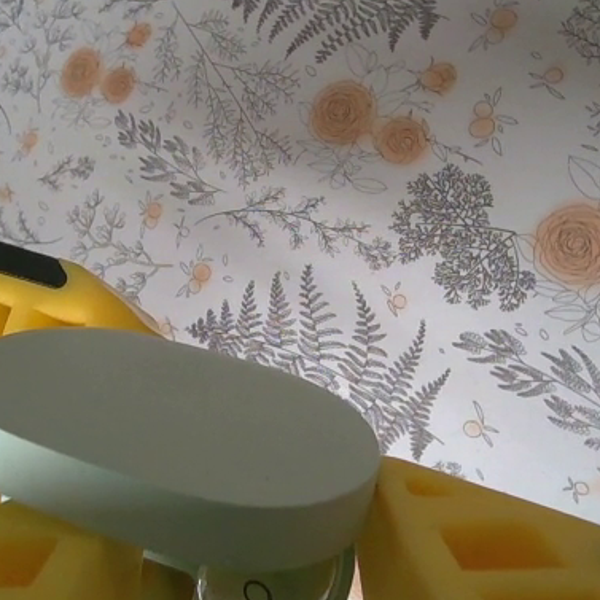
**Question:** Hey, the gripper's getting a bit close to the lid — which way should it scoot sideways to back off?
**Answer:** right

**Question:** Could the fingertips reach the seated earbud by traveling at most 3 cm in a straight line?
**Answer:** yes

**Question:** The seated earbud remains still. In the picture, must the lid travel down or up to get to it?
**Answer:** down

